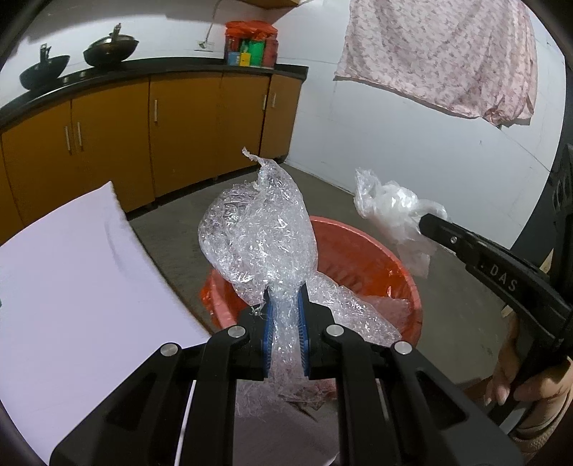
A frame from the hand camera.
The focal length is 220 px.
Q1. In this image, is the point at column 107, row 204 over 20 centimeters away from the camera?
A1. yes

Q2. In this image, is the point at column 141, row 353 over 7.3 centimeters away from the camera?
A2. yes

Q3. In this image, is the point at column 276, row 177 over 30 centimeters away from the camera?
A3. no

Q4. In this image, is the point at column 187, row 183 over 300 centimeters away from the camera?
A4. no

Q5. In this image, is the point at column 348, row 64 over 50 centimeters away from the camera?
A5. yes

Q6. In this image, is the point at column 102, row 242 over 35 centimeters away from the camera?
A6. no

